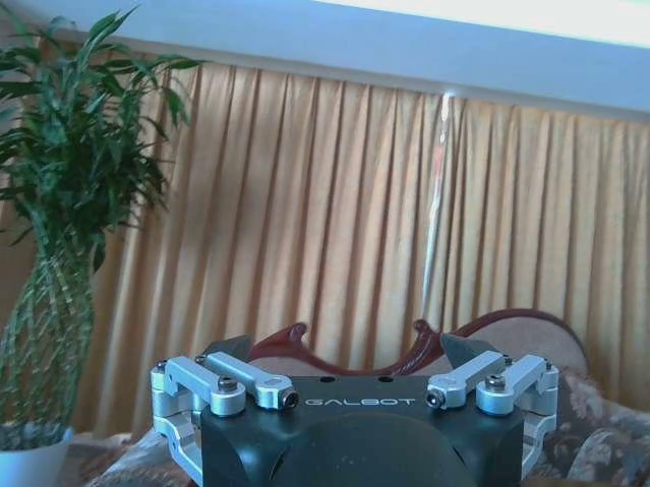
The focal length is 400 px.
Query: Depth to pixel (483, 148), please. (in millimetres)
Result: 2551mm.
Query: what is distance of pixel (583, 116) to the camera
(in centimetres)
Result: 260.5cm.
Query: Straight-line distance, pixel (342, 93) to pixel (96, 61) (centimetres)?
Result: 149.2cm.
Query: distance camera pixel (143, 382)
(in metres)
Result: 2.124m.
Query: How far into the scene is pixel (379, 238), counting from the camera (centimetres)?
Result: 242.6cm.
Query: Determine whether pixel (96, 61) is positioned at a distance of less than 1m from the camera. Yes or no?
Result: No.
